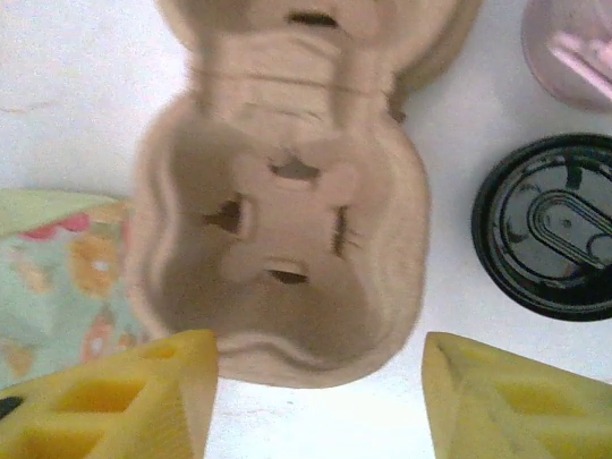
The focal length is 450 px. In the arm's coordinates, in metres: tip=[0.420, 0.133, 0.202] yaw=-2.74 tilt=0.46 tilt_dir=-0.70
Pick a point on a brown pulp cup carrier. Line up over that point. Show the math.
Brown pulp cup carrier: at (280, 227)
Spot straight below the gripper: (362, 275)
Gap right in the picture ≈ -0.041 m
Gap up in the picture ≈ 0.012 m
Picture right, in the arm's axes = (cos(yaw), sin(yaw)) = (cos(-2.74), sin(-2.74)) = (-0.920, -0.391)
Picture up, in the arm's axes = (-sin(yaw), cos(yaw)) = (0.391, -0.920)
Move = gap right * picture right + gap up * picture up = -0.041 * (-0.920, -0.391) + 0.012 * (0.391, -0.920) = (0.042, 0.005) m
Goal = tip + move = (0.420, 0.133) + (0.042, 0.005) = (0.462, 0.138) m
Length of the move = sqrt(0.042^2 + 0.005^2) = 0.042 m
Lined up already (within 0.02 m)? 0.042 >= 0.02, so no
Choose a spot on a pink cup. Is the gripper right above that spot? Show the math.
Pink cup: at (591, 53)
Spot straight below the gripper: (362, 275)
Gap right in the picture ≈ 0.080 m
Gap up in the picture ≈ 0.082 m
Picture right, in the arm's axes = (cos(yaw), sin(yaw)) = (cos(-2.74), sin(-2.74)) = (-0.920, -0.391)
Picture up, in the arm's axes = (-sin(yaw), cos(yaw)) = (0.391, -0.920)
Move = gap right * picture right + gap up * picture up = 0.080 * (-0.920, -0.391) + 0.082 * (0.391, -0.920) = (-0.042, -0.107) m
Goal = tip + move = (0.420, 0.133) + (-0.042, -0.107) = (0.378, 0.026) m
Length of the move = sqrt((-0.042)^2 + (-0.107)^2) = 0.115 m
Lined up (within 0.02 m)? 0.115 >= 0.02, so no
